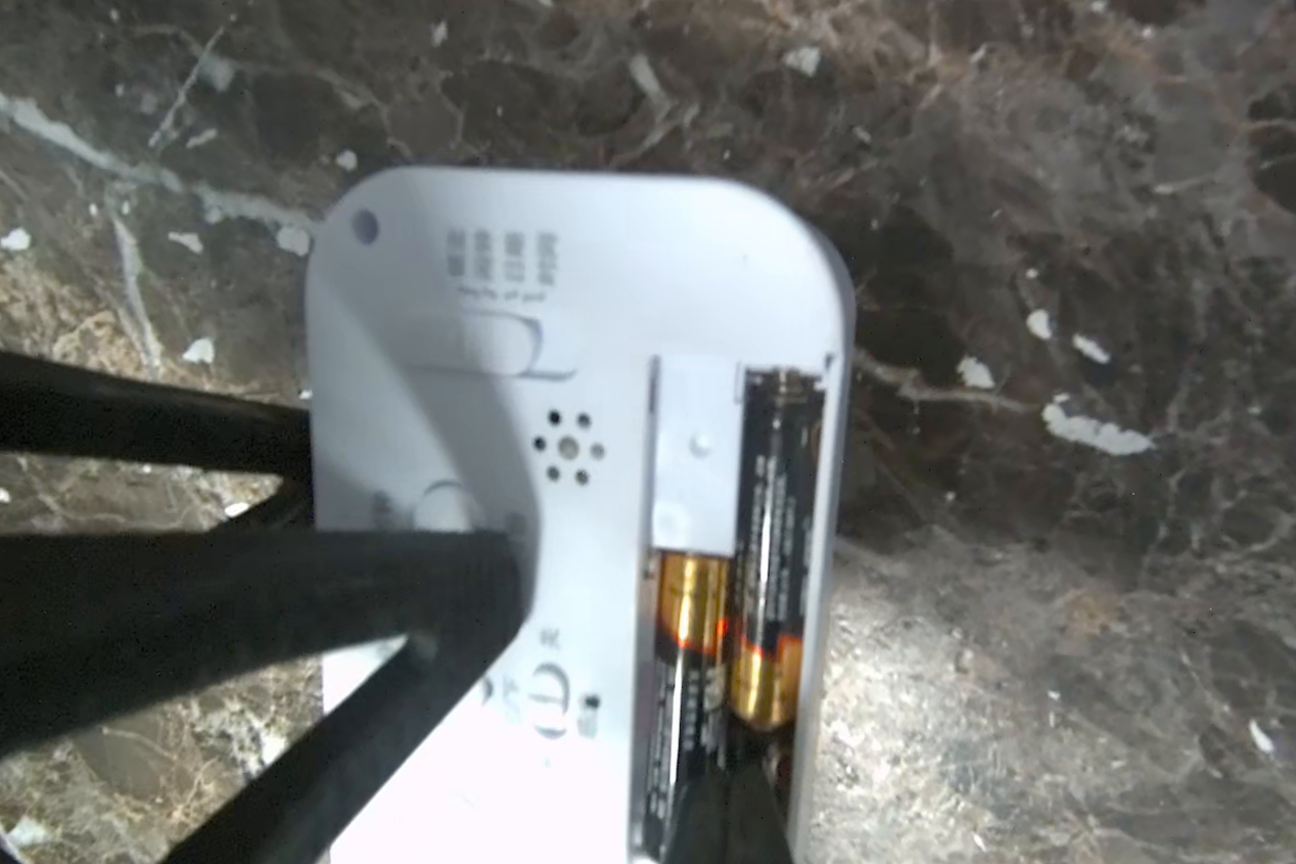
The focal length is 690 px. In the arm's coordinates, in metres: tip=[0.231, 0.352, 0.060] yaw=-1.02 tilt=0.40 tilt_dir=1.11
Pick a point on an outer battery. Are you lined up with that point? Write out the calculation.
Outer battery: pixel (779, 507)
Going straight down, the gripper lands at: (769, 651)
Error right in the image ≈ 0.008 m
Error up in the image ≈ 0.040 m
Image right, in the arm's axes = (cos(yaw), sin(yaw)) = (cos(-1.02), sin(-1.02)) = (0.523, -0.852)
Image up, in the arm's axes = (-sin(yaw), cos(yaw)) = (0.852, 0.523)
Move = error right × image right + error up × image up = 0.008 × (0.523, -0.852) + 0.040 × (0.852, 0.523) = (0.038, 0.014) m
Goal = tip + move = (0.231, 0.352) + (0.038, 0.014) = (0.269, 0.366) m
Distance to move = √(0.038² + 0.014²) = 0.040 m
Lined up (within 0.02 m)? 0.040 ≥ 0.02, so no
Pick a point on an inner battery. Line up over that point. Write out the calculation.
Inner battery: pixel (689, 625)
Going straight down, the gripper lands at: (769, 651)
Error right in the image ≈ -0.004 m
Error up in the image ≈ 0.024 m
Image right, in the arm's axes = (cos(yaw), sin(yaw)) = (cos(-1.02), sin(-1.02)) = (0.523, -0.852)
Image up, in the arm's axes = (-sin(yaw), cos(yaw)) = (0.852, 0.523)
Move = error right × image right + error up × image up = -0.004 × (0.523, -0.852) + 0.024 × (0.852, 0.523) = (0.018, 0.016) m
Goal = tip + move = (0.231, 0.352) + (0.018, 0.016) = (0.249, 0.368) m
Distance to move = √(0.018² + 0.016²) = 0.024 m
Lined up to begin with (within 0.02 m)? 0.024 ≥ 0.02, so no
